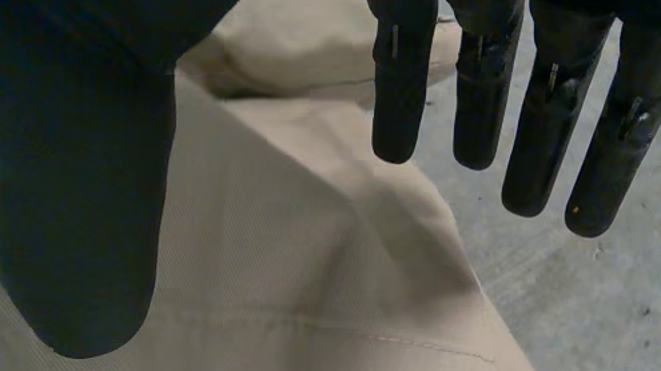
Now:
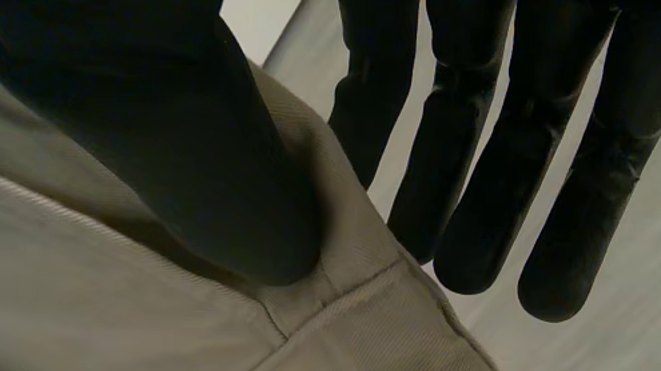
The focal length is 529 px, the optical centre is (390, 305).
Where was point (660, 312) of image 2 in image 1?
out of view
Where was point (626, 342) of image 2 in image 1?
out of view
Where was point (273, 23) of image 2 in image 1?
out of view
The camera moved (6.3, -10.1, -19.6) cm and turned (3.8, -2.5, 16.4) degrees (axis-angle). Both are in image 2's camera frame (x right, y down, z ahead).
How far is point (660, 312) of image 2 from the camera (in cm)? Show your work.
In image 1: out of view, so can't triangulate
Depth ≈ 57.1 cm
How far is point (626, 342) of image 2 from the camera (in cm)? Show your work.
In image 1: out of view, so can't triangulate
Depth ≈ 58.6 cm
